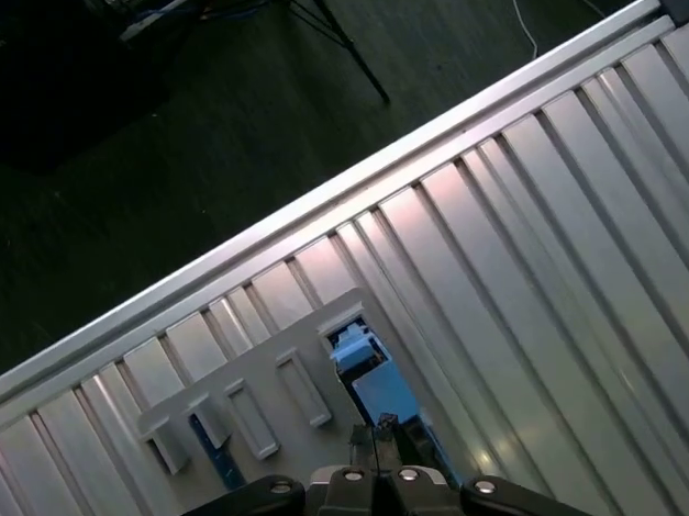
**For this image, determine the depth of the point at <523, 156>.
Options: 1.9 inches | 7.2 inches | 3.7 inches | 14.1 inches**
14.1 inches

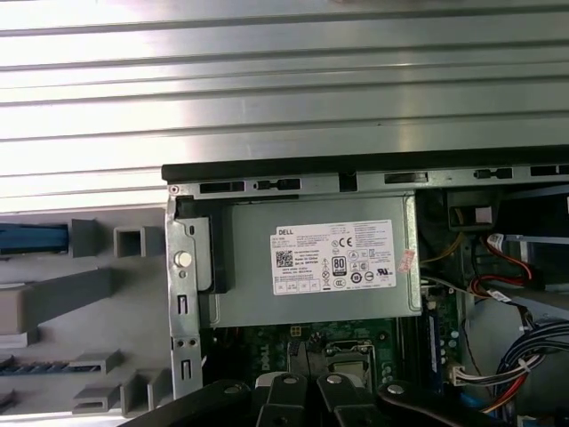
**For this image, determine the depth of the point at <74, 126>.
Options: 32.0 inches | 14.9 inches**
14.9 inches

